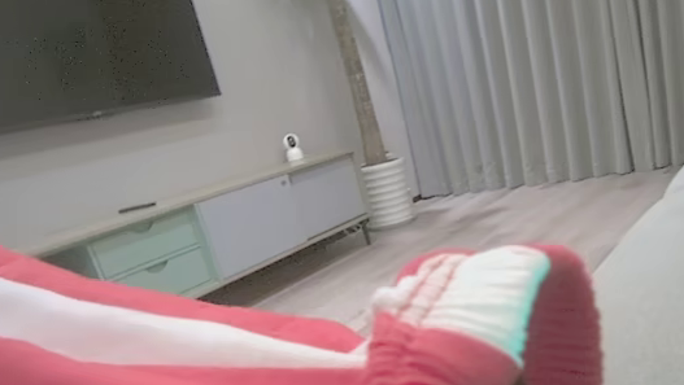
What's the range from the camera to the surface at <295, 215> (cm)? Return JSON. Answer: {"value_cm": 301.6}
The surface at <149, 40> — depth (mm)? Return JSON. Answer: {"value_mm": 2874}
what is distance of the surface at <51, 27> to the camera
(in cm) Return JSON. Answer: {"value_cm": 258.3}
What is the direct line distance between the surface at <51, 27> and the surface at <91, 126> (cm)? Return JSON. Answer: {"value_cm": 35.6}
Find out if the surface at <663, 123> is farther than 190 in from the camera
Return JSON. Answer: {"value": false}
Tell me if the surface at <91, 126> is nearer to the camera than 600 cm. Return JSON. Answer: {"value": true}
